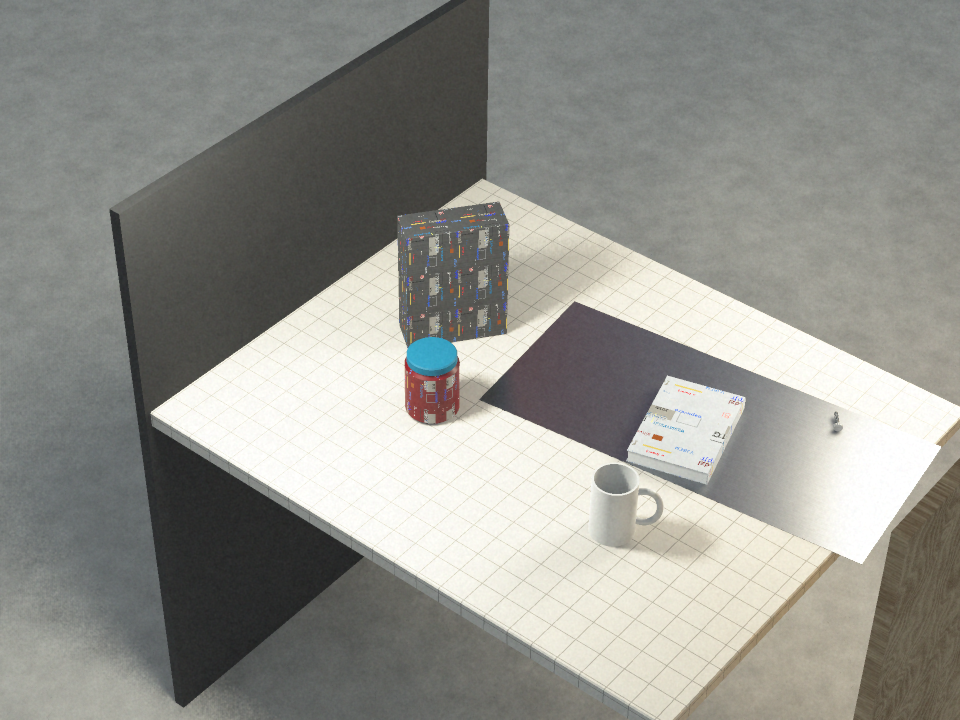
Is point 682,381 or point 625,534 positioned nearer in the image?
point 625,534

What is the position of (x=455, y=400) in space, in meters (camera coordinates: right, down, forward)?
(-0.037, 0.061, 2.995)

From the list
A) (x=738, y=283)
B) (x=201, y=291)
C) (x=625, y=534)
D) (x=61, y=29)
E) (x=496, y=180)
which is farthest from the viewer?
(x=61, y=29)

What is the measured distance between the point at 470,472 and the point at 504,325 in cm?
32.1

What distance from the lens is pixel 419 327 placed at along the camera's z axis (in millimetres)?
3115

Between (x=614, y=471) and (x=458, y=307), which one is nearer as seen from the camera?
(x=614, y=471)

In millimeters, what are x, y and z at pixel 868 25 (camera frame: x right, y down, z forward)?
(1012, -871, 5210)

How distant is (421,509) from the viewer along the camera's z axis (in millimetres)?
2867

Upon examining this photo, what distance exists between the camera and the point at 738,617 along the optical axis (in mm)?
2715

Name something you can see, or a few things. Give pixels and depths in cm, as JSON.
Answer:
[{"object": "box", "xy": [453, 273], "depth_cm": 306.3}, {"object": "mug", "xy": [617, 504], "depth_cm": 276.1}]

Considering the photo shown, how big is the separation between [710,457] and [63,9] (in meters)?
2.91

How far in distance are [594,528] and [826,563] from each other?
32.9cm

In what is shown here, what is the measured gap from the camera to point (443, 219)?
303.6 cm

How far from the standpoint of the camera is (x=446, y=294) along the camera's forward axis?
3086 millimetres

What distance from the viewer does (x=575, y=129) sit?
15.832 ft

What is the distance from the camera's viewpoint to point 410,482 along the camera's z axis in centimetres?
290.9

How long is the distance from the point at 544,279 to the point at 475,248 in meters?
0.26

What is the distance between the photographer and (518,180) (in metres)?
4.66
